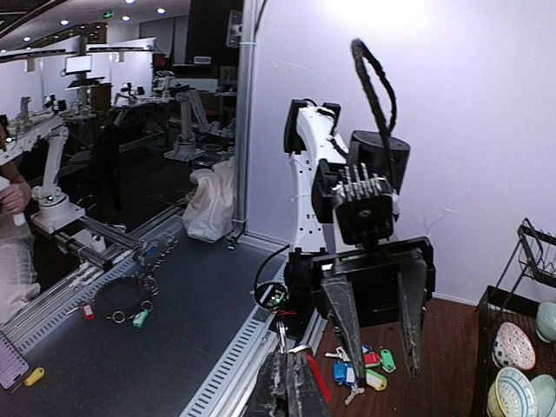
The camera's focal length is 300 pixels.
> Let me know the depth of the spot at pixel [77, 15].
376.3 centimeters
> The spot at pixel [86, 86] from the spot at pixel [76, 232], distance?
278.3 centimeters
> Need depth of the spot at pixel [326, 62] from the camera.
60.6 centimeters
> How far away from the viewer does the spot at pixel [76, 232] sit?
75.1 centimeters
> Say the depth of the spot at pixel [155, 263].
68.6 centimeters
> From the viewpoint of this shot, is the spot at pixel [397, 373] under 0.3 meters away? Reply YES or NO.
NO
